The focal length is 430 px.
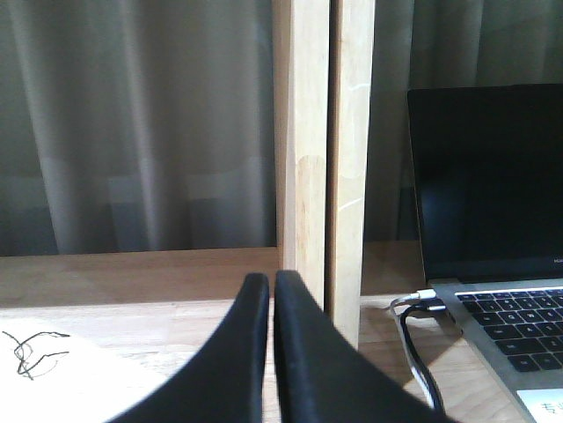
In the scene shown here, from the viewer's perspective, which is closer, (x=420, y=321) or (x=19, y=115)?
(x=420, y=321)

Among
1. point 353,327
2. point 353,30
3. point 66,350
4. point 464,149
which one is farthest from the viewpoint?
point 464,149

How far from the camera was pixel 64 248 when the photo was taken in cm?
63.5

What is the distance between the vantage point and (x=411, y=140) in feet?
1.61

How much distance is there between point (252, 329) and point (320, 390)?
2.3 cm

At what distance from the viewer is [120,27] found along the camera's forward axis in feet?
1.86

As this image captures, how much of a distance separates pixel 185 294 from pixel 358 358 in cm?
44.1

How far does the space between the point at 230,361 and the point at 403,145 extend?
0.57 meters

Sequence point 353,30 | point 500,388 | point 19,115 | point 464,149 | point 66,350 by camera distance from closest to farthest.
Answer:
point 353,30 < point 500,388 < point 66,350 < point 464,149 < point 19,115

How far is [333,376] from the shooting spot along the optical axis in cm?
6.5

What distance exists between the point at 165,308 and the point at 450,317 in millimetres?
284

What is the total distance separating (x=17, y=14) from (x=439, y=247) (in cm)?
56.9

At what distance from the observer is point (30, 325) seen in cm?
43.8

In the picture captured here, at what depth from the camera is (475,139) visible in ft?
1.61

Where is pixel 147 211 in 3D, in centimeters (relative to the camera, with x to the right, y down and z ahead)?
(-18.2, 2.7, 63.7)

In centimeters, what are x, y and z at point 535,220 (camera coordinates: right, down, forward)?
(29.0, 3.0, 48.3)

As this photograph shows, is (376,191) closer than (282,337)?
No

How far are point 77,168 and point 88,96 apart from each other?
0.10 metres

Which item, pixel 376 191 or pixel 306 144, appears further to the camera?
pixel 376 191

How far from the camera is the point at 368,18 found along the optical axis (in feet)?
0.74

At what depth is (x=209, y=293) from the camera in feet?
1.58

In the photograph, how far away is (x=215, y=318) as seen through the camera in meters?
0.44

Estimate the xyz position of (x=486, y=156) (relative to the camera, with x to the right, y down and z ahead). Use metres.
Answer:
(0.239, -0.041, 0.489)
